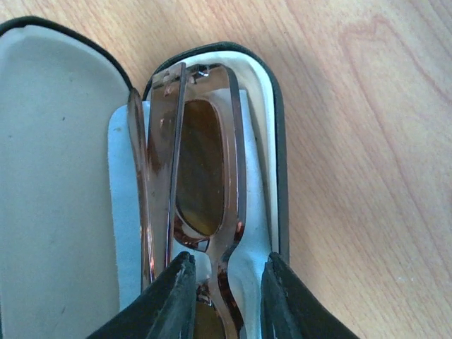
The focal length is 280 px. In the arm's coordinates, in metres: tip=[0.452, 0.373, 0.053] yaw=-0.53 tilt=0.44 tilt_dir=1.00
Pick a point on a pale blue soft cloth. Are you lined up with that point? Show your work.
Pale blue soft cloth: at (248, 258)
Going straight down, the gripper lands at: (230, 262)
Offset right in the picture ≈ 0.006 m
Offset up in the picture ≈ 0.002 m
Picture right, in the arm's axes = (cos(yaw), sin(yaw)) = (cos(-0.53), sin(-0.53)) = (0.863, -0.506)
Picture up, in the arm's axes = (-sin(yaw), cos(yaw)) = (0.506, 0.863)
Move = offset right × picture right + offset up × picture up = 0.006 × (0.863, -0.506) + 0.002 × (0.506, 0.863) = (0.006, -0.001) m
Goal = tip + move = (0.452, 0.373) + (0.006, -0.001) = (0.458, 0.372) m
Length of the move = √(0.006² + (-0.001)²) = 0.006 m
Lined up (within 0.02 m)? 0.006 < 0.02, so yes
